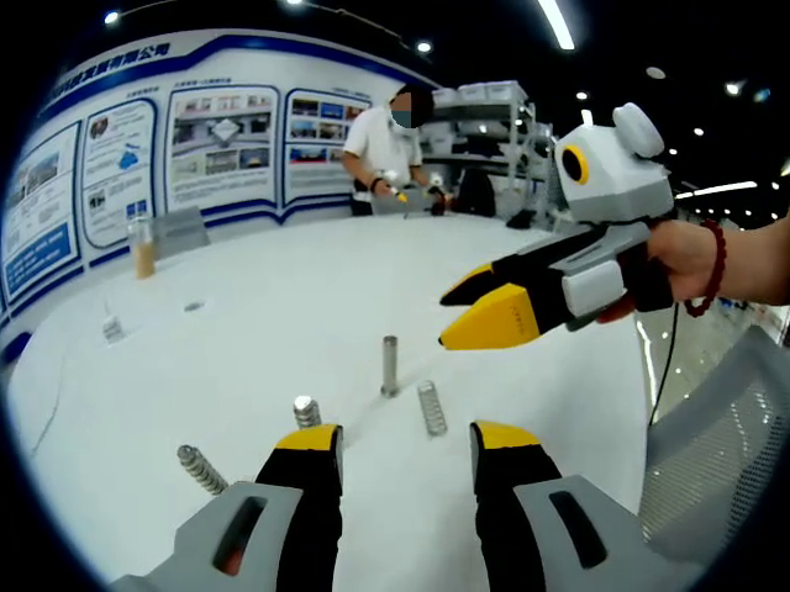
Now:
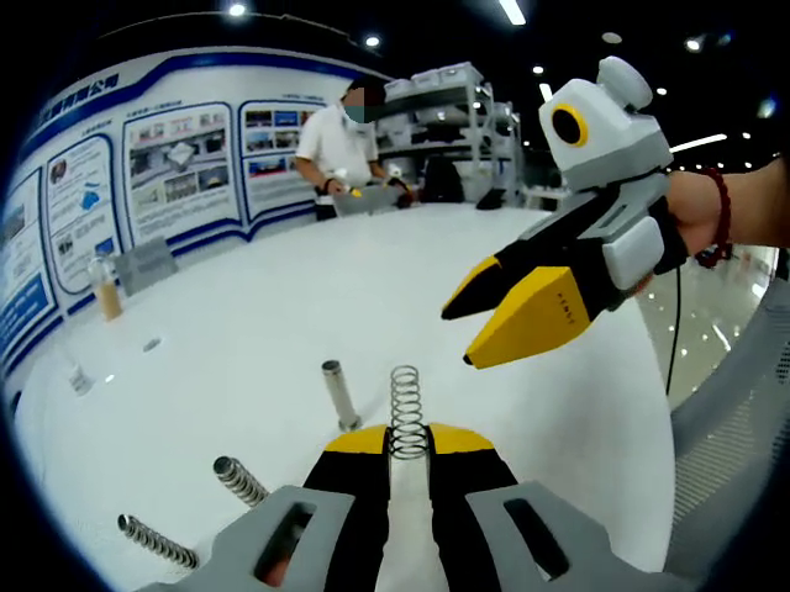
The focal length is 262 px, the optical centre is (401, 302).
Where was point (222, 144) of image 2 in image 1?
[267, 127]
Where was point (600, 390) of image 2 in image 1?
[589, 396]
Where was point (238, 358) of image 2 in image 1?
[288, 329]
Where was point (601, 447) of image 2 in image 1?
[583, 437]
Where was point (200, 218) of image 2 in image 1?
[236, 195]
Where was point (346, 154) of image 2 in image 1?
[390, 156]
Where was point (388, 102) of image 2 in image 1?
[434, 110]
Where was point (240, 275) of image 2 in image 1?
[281, 256]
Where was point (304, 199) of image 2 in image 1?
[341, 191]
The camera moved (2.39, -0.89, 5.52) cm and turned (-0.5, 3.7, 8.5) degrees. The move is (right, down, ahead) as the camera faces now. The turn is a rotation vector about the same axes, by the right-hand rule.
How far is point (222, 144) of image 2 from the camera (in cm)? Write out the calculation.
Same point in image 1: (267, 127)
Lens distortion: too large to triangulate
Depth: about 143.0 cm
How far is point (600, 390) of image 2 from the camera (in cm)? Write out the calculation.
Same point in image 1: (589, 396)
Lens distortion: too large to triangulate
Depth: about 17.0 cm
